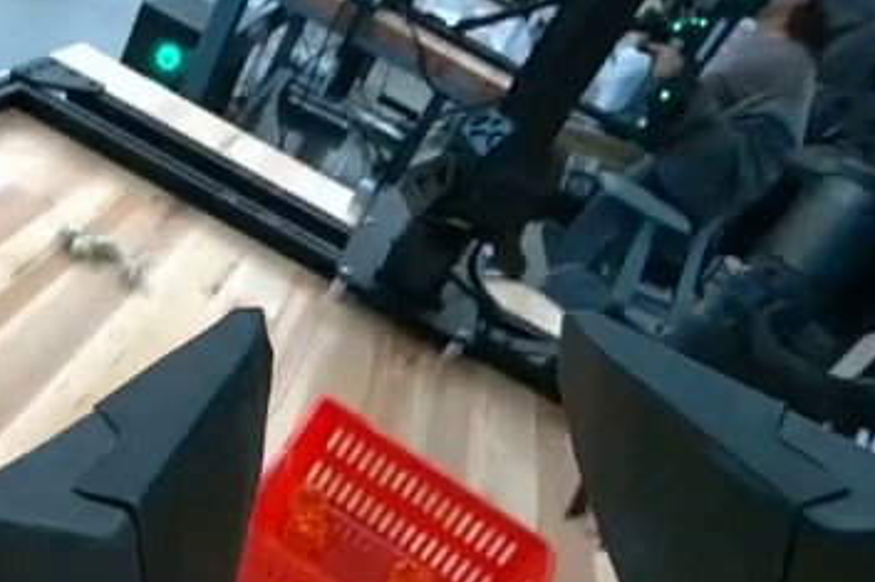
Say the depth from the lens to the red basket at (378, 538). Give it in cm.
Around 45.4 centimeters

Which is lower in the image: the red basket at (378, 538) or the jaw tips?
The red basket at (378, 538)

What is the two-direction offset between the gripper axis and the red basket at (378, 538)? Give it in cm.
0.4 centimeters right / 27.4 centimeters down

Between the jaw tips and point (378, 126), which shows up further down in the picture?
The jaw tips

